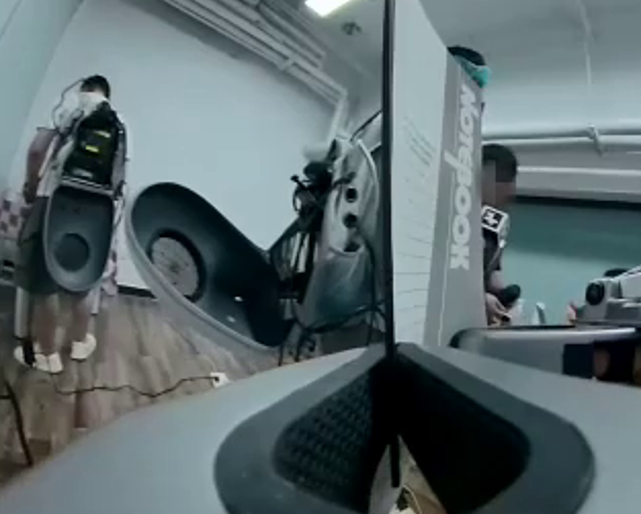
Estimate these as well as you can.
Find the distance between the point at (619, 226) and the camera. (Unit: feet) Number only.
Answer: 5.3
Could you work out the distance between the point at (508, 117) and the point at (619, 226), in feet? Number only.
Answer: 4.2
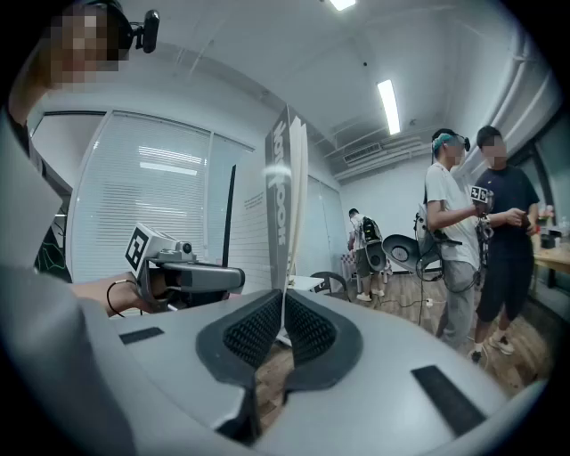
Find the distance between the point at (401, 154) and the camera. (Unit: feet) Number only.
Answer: 7.4
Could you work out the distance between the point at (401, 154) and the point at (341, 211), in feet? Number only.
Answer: 6.6
